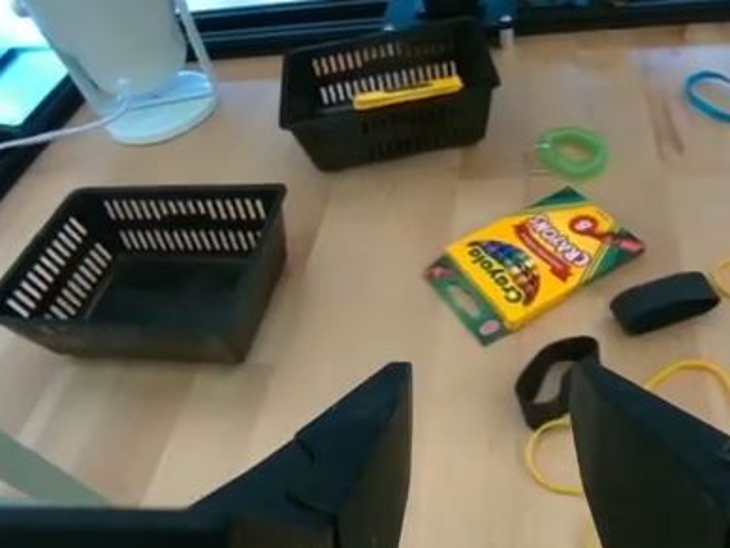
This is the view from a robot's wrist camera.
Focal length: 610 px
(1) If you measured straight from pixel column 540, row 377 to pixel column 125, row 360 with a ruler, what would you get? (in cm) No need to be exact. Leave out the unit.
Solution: 25
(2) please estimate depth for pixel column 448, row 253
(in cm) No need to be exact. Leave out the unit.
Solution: 38
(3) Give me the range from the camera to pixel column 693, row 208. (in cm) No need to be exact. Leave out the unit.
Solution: 37
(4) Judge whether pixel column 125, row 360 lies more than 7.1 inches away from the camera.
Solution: Yep
